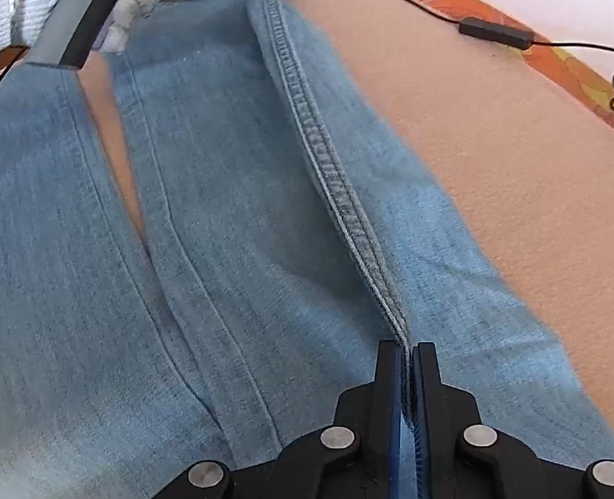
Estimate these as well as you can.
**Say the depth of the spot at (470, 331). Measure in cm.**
It's roughly 15.8 cm from the lens.

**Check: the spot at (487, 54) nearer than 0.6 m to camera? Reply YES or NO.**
YES.

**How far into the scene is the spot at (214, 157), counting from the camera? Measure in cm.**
23.3 cm.

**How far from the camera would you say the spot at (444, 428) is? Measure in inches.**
Maybe 3.1 in.

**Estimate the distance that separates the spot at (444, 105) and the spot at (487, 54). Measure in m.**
Best guess: 0.095 m.

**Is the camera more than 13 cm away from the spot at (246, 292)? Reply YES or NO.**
YES.

